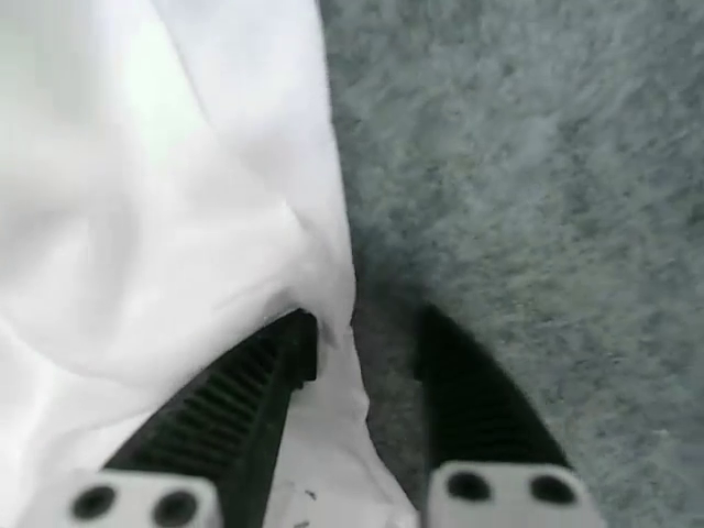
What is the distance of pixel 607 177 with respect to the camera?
0.106 metres

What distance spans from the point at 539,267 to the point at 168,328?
91mm

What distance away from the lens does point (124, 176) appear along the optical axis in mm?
111

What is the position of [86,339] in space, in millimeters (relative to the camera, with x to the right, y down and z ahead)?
(-65, 21, 125)

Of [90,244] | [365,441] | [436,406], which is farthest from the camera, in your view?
[365,441]

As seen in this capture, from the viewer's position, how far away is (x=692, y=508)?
0.499 ft

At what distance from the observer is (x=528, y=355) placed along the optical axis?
12.9 centimetres

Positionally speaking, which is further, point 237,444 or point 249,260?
point 249,260

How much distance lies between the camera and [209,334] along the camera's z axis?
4.91 inches

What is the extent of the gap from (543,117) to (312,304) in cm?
6.7

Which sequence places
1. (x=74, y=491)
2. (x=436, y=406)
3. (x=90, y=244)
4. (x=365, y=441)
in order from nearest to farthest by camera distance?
(x=74, y=491) < (x=436, y=406) < (x=90, y=244) < (x=365, y=441)

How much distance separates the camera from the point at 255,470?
0.091m

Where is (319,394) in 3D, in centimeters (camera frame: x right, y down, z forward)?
(-0.7, 3.7, 13.3)

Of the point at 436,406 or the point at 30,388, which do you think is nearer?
the point at 436,406

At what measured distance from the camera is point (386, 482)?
14.6 centimetres

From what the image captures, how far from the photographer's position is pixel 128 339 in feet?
0.413

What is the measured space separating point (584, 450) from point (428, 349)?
0.067 meters

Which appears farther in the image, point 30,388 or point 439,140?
point 30,388

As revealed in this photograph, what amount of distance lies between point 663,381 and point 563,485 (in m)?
0.073

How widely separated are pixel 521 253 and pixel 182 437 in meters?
0.082

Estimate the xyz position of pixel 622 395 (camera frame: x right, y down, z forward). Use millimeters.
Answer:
(74, 37, 134)

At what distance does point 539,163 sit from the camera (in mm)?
105

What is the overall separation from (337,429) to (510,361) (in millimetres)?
50
